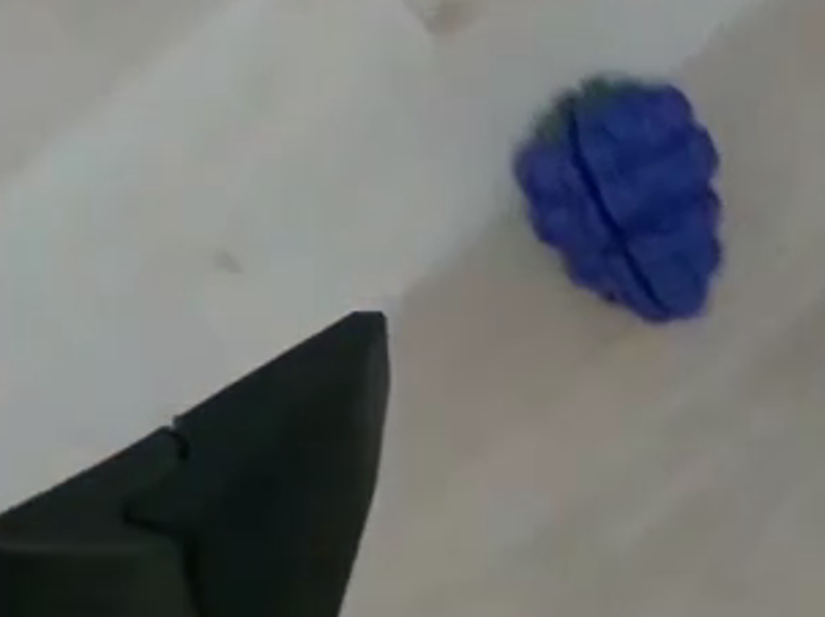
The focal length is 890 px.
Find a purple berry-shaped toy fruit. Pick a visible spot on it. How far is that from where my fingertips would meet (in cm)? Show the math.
Where the fingertips would meet: at (621, 358), depth ≈ 11.0 cm
Purple berry-shaped toy fruit: at (616, 159), depth ≈ 19.9 cm
Forward = object depth − fingertip depth = 19.9 − 11.0 = 8.9 cm
Right of the fingertips ≈ 0.7 cm
Down from the fingertips ≈ -2.9 cm
Total distance = √(forward² + right² + down²) = √(8.9² + 0.7² + (-2.9)²) = 9.4 cm
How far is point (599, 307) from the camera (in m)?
0.242
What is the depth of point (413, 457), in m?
0.240
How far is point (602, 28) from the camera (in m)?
0.243
